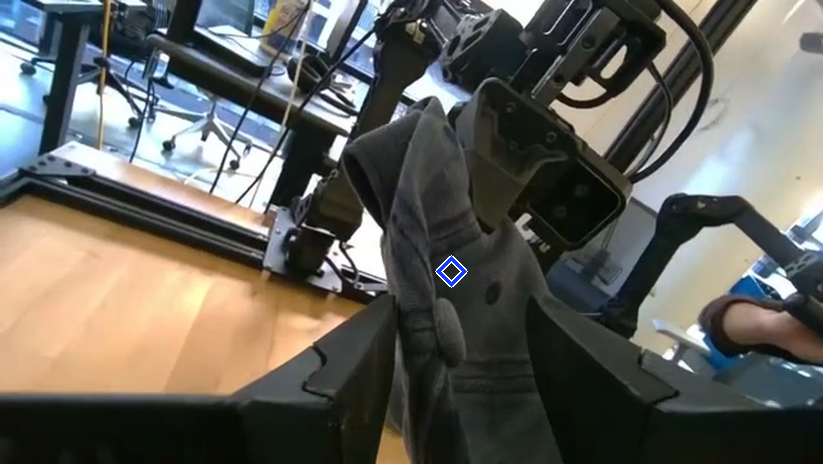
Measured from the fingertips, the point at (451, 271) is 32 mm away.
